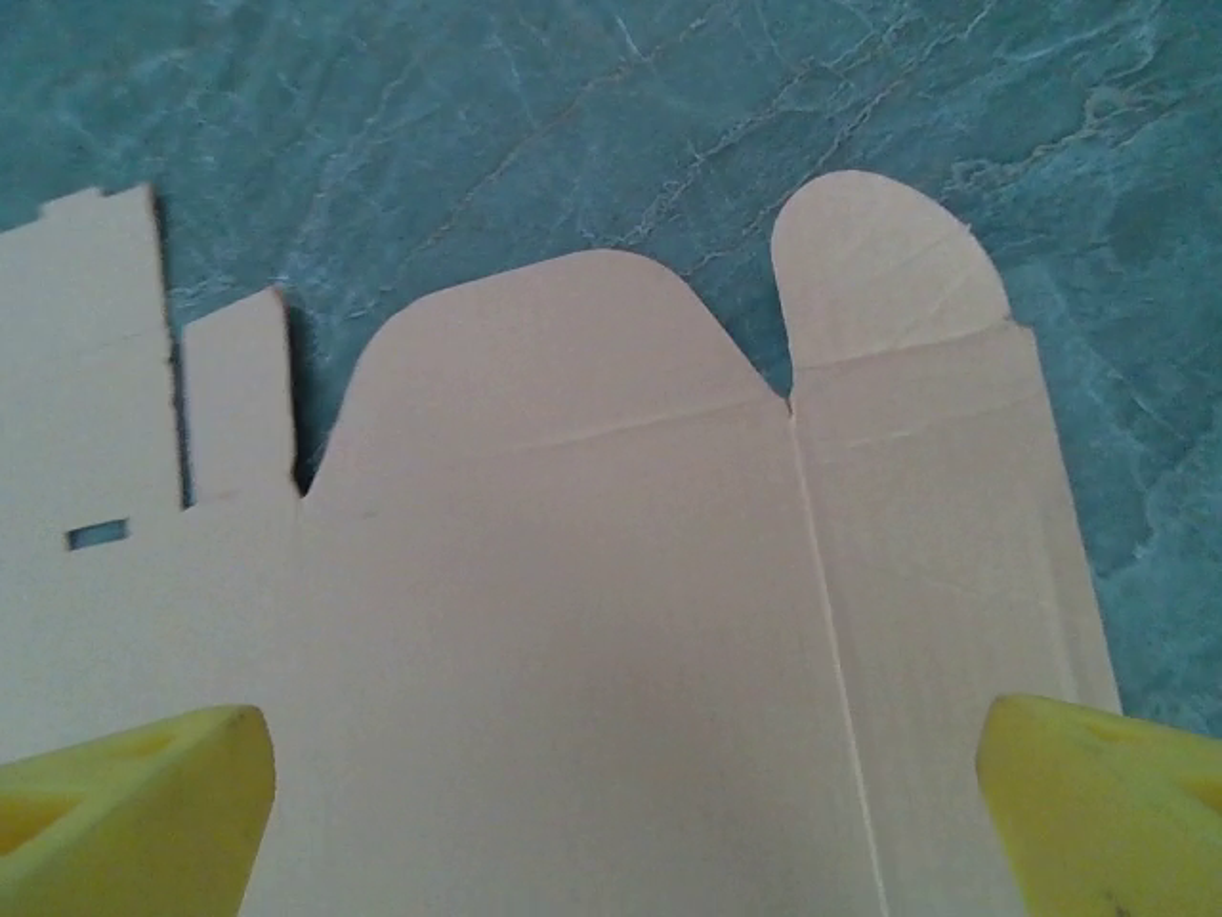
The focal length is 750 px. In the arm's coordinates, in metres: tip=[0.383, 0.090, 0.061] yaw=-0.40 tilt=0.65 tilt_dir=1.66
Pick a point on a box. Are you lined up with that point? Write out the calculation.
Box: at (573, 631)
Where the gripper would land if it went straight down: (705, 672)
Gap right in the picture ~ -0.026 m
Gap up in the picture ~ 0.007 m
Picture right, in the arm's axes = (cos(yaw), sin(yaw)) = (cos(-0.40), sin(-0.40)) = (0.921, -0.389)
Picture up, in the arm's axes = (-sin(yaw), cos(yaw)) = (0.389, 0.921)
Move = gap right * picture right + gap up * picture up = -0.026 * (0.921, -0.389) + 0.007 * (0.389, 0.921) = (-0.021, 0.017) m
New position = tip + move = (0.383, 0.090) + (-0.021, 0.017) = (0.362, 0.107) m
Length of the move = sqrt((-0.021)**2 + 0.017**2) = 0.027 m
Lined up (within 0.02 m)? 0.027 >= 0.02, so no
